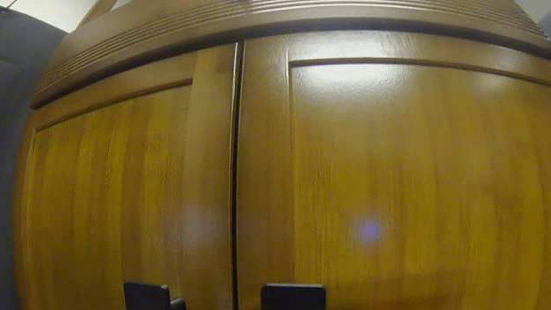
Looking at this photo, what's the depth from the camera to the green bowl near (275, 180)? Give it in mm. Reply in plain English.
I can't tell, because I don't see any green bowl.

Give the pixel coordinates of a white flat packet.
I can't tell, because I don't see any white flat packet.

